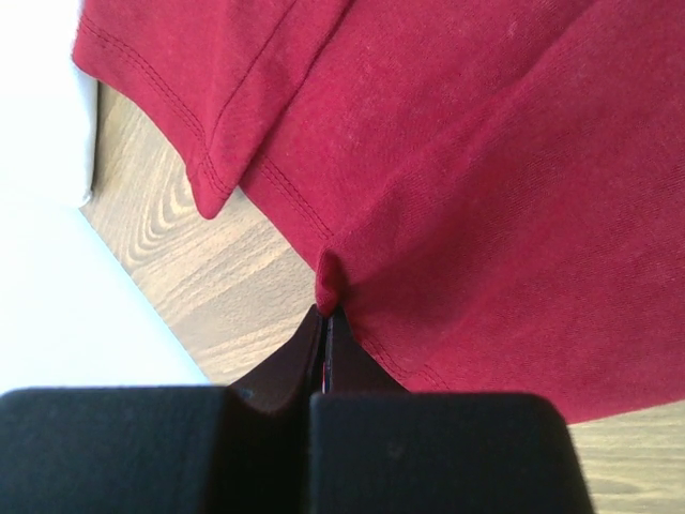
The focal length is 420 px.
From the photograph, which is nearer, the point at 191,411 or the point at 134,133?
the point at 191,411

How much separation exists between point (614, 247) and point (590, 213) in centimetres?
1.3

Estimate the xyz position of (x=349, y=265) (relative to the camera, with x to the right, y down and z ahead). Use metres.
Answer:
(0.002, 0.001, 0.158)

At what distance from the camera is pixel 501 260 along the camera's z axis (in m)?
0.145

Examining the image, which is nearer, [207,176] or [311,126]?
[311,126]

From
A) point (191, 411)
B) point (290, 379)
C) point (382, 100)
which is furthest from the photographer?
point (382, 100)

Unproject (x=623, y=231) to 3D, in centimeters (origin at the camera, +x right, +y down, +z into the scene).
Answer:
(8.3, -0.9, 12.3)

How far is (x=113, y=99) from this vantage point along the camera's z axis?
22.4 cm

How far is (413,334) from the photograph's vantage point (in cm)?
17.5

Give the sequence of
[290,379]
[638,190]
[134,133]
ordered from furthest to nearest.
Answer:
[134,133] → [638,190] → [290,379]

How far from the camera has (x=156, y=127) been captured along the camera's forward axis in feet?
0.711

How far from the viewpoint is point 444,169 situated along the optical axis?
0.447 feet

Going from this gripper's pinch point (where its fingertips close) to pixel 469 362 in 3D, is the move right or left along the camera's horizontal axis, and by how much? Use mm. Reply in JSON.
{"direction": "right", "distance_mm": 58}

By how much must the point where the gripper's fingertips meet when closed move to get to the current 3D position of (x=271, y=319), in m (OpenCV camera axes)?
(-0.037, 0.015, 0.098)

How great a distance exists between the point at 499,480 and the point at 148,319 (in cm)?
38.3

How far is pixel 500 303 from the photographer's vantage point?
15.5cm

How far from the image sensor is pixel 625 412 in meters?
0.152

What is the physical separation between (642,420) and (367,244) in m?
0.118

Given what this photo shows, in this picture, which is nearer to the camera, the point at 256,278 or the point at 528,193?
the point at 528,193

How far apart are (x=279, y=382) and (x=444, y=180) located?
0.088 meters

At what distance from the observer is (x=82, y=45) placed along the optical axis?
7.22 inches

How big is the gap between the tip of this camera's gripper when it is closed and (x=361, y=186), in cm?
5.1

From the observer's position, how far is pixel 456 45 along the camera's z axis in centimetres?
12.2

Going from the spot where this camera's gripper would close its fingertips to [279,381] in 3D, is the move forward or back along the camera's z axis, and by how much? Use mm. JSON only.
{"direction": "back", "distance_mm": 68}

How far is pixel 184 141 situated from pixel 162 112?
1.7 cm

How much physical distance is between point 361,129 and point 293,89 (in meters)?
0.030

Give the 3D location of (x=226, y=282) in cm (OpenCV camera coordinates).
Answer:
(-7.2, 1.2, 25.4)
